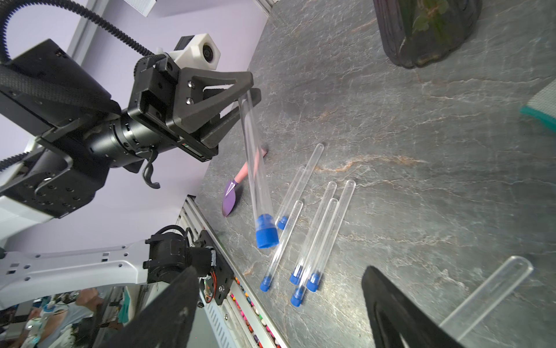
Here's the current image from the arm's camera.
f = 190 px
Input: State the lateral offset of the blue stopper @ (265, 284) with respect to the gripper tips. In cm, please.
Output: 2.6 left
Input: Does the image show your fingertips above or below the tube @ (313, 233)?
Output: below
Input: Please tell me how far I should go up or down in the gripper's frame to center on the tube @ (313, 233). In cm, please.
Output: 13.7 down
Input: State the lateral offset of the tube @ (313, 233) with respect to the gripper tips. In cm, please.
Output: 5.3 right
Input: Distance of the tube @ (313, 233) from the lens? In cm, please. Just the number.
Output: 31.2
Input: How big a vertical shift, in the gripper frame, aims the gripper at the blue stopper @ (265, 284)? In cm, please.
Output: 23.1 down
